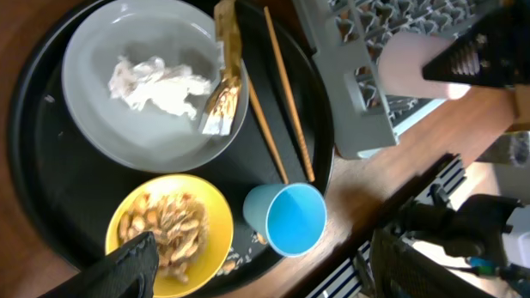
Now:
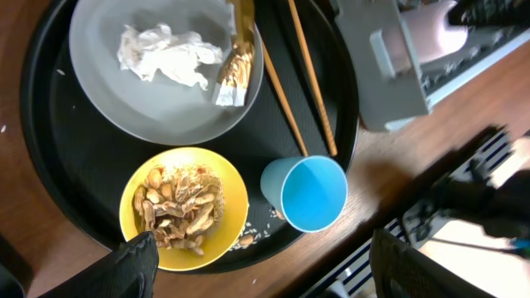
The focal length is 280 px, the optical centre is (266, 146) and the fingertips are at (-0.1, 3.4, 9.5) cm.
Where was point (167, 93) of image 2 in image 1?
[155, 121]
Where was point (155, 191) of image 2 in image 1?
[140, 218]
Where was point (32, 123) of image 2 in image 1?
[17, 149]
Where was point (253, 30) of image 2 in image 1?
[240, 65]
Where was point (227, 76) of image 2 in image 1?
[214, 107]
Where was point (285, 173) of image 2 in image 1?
[269, 200]
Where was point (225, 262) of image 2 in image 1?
[208, 288]
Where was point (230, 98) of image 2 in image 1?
[216, 127]
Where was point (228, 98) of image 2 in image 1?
[215, 127]
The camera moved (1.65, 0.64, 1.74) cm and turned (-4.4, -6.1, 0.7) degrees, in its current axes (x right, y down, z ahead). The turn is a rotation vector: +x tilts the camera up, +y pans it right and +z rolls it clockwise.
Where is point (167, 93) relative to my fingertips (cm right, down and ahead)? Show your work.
In image 1: (155, 121)
Lens distortion: small
Corrected for the turn = (155, 121) rotated by (4.4, 6.1, -0.7) degrees = (187, 102)
Disparity in x = 187 - 167 = 20 px
Pixels from centre = 187 - 266 = -79 px
Depth = (focal length × move right - pixels from centre × move ahead) / disparity = (280 × 1.65 - (-79) × 1.74) / 20 = (462 - (-137.46)) / 20 = 599.46 / 20 = 30.0 cm
Right of the camera = (x - centre x) × depth / focal length = (167 - 266) × 30.0 / 280 = -10.6 cm
Down from the camera = (y - centre y) × depth / focal length = (93 - 146) × 30.0 / 280 = -5.7 cm
Offset = (right, down, depth) - fingertips = (-10.6, -5.7, 30.0) - (-0.1, 3.4, 9.5) = (-10.5, -9.1, 20.5) cm
If I closed now, would that point be between the fingertips? no
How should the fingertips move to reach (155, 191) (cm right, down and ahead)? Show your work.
In image 1: (140, 218)
Lens distortion: small
Corrected for the turn = (140, 218) rotated by (4.4, 6.1, -0.7) degrees = (177, 194)
Disparity in x = 177 - 155 = 22 px
Pixels from centre = 177 - 266 = -89 px
Depth = (focal length × move right - pixels from centre × move ahead) / disparity = (280 × 1.65 - (-89) × 1.74) / 22 = (462 - (-154.86)) / 22 = 616.86 / 22 = 28.0 cm
Right of the camera = (x - centre x) × depth / focal length = (155 - 266) × 28.0 / 280 = -11.1 cm
Down from the camera = (y - centre y) × depth / focal length = (191 - 146) × 28.0 / 280 = 4.5 cm
Offset = (right, down, depth) - fingertips = (-11.1, 4.5, 28.0) - (-0.1, 3.4, 9.5) = (-11.0, 1.1, 18.5) cm
If I closed now, would that point be between the fingertips? no
